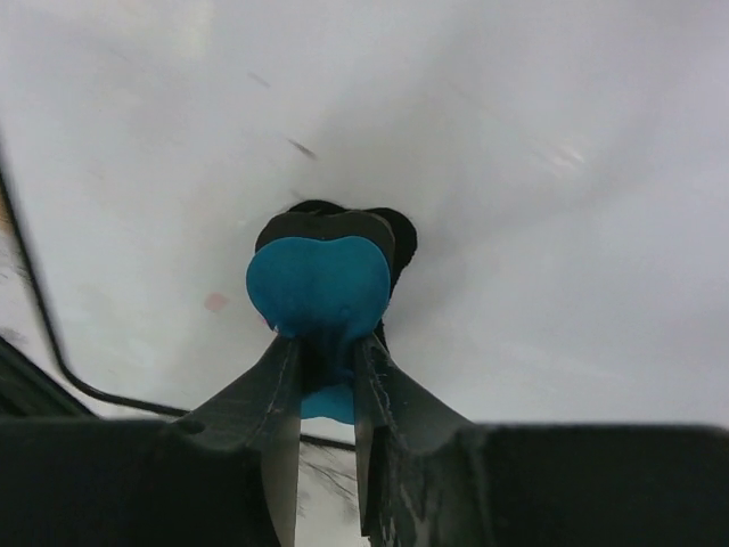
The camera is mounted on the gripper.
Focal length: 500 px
depth reading for the spot at pixel (276, 83) = 11.9 cm.
estimated depth of the blue eraser located at (319, 285) = 12.2 cm.
nearer to lens (the spot at pixel (703, 250) / the spot at pixel (502, 54)) = The spot at pixel (502, 54).
which farther the spot at pixel (38, 68) vs the spot at pixel (698, 385) = The spot at pixel (698, 385).
depth reading for the spot at pixel (185, 241) = 14.6 cm.
range to the spot at pixel (165, 35) = 11.1 cm.
distance from the blue eraser located at (319, 285) to the spot at pixel (703, 250) = 12.5 cm.
